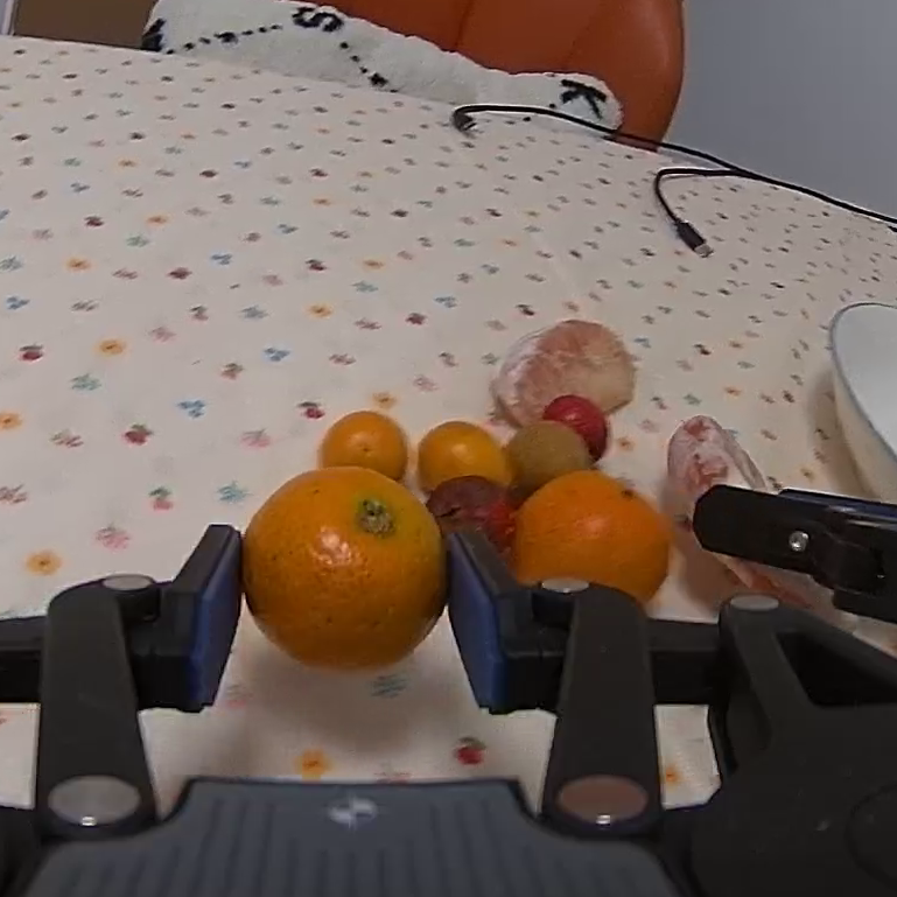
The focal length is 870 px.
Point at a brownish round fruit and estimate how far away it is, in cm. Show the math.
Pixel: (542, 448)
Edges: (512, 467), (580, 436)
Apparent size = √((580 - 512)² + (467 - 436)²) = 75 px
Actual size ≈ 2.3 cm
Distance = focal length × actual size / apparent size = 870 × 2.3 / 75 = 26.7 cm
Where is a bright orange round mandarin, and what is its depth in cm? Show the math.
Pixel: (342, 559)
Edges: (343, 467), (343, 667)
Apparent size = 667 - 467 = 200 px
Actual size ≈ 3.5 cm
Distance = focal length × actual size / apparent size = 870 × 3.5 / 200 = 15.2 cm
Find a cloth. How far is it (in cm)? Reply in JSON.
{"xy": [225, 21], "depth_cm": 79.9}
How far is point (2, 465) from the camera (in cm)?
21.9
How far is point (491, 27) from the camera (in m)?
0.906
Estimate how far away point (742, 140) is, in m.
1.517
